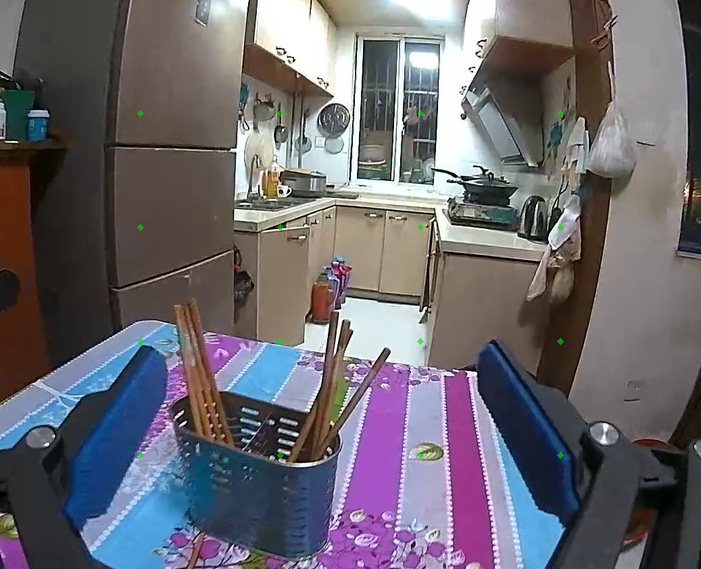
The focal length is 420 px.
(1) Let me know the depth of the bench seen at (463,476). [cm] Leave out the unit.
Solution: 46.3
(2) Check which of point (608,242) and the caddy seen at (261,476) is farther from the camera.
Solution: point (608,242)
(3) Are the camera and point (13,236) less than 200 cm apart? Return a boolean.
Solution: True
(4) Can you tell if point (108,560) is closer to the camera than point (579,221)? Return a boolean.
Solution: True
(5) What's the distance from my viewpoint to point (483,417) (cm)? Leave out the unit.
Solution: 59.0
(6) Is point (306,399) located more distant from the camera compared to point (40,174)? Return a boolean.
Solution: False
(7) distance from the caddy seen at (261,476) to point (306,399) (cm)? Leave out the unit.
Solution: 32.0
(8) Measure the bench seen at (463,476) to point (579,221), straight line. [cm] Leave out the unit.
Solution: 120.7
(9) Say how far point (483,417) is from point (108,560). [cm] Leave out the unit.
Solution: 52.9
